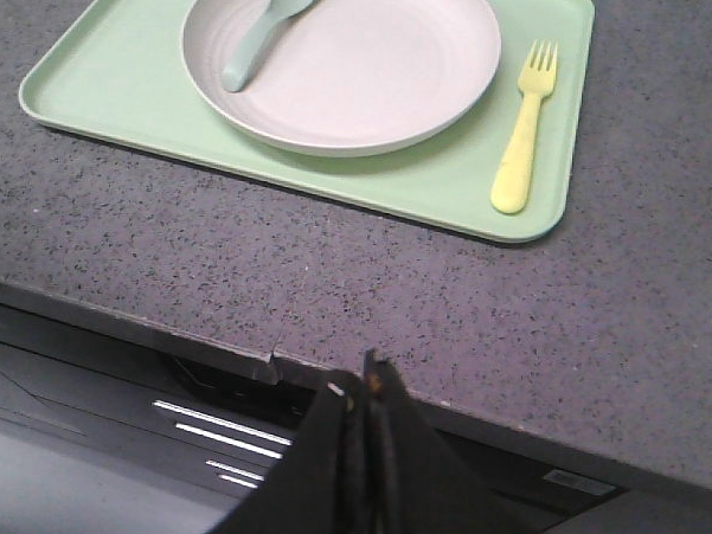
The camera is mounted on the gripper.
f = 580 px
1. For the surface at (687, 149) and the surface at (710, 509), whose distance to the camera is larger? Tell me briefly.
It's the surface at (687, 149).
2. Is the surface at (141, 230) more in the foreground than the surface at (251, 509)? True or false?
False
3. Tell me the distance from the viewpoint to the surface at (258, 282). No need to be exact. Tell me briefly.
About 0.34 m.
4. Looking at this photo, what's the depth of the surface at (556, 462)? No need to be exact. Tell me briefly.
0.32 m from the camera.
5. Estimate the camera's range to the surface at (558, 281). No need to be exact. Tell me briefly.
The depth is 0.34 m.
